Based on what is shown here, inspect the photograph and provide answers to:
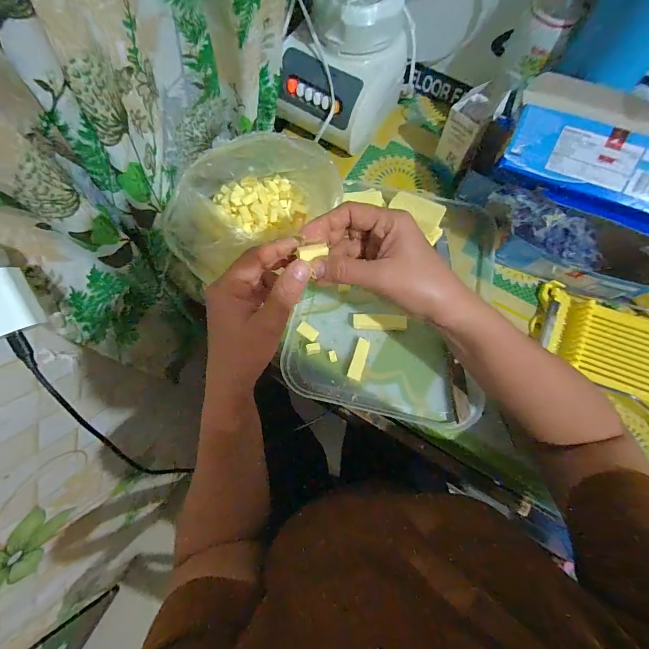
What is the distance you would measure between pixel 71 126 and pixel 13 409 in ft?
0.97

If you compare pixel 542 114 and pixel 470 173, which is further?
pixel 470 173

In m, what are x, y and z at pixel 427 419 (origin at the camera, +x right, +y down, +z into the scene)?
(0.121, 0.113, 0.398)

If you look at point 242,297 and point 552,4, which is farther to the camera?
point 552,4

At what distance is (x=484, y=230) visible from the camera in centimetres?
48.1

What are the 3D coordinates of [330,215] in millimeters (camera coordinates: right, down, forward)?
(4, -83, 263)

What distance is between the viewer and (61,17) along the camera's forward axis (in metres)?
0.18

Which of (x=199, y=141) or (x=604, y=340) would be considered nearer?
(x=199, y=141)

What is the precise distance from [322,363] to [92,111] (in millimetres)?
305

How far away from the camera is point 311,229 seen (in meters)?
0.27

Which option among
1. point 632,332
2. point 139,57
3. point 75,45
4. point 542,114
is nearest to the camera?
point 75,45

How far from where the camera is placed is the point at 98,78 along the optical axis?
210 mm

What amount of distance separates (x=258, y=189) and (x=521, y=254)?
1.110ft

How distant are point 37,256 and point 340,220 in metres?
0.27

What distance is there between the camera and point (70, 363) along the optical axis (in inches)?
15.50

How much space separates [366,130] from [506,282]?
0.965 ft

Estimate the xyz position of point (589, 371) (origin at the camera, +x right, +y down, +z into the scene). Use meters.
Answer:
(0.316, 0.057, 0.405)

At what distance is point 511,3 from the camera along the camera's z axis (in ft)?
1.36

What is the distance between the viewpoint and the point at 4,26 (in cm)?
17.0

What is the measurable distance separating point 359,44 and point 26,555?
2.731 feet

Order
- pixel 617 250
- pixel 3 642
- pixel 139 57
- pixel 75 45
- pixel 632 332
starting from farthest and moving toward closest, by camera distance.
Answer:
1. pixel 3 642
2. pixel 617 250
3. pixel 632 332
4. pixel 139 57
5. pixel 75 45

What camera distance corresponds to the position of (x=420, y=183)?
519 mm

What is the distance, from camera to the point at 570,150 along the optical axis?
1.152 feet
